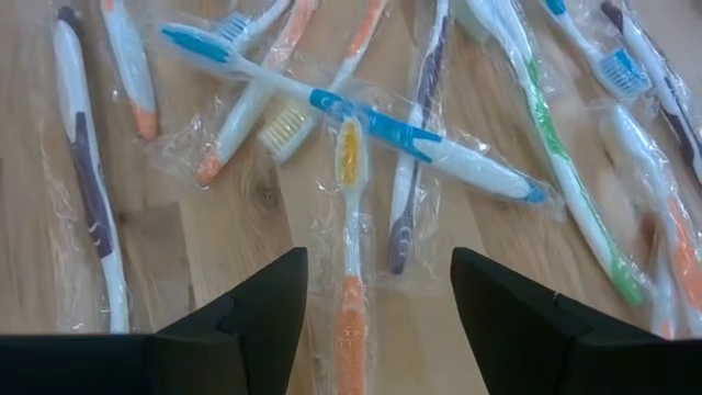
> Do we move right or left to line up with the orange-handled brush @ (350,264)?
That's left.
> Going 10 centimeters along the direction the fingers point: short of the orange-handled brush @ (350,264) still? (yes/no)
no
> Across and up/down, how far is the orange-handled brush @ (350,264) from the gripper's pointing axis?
Go 1.2 centimeters left and 2.4 centimeters down.
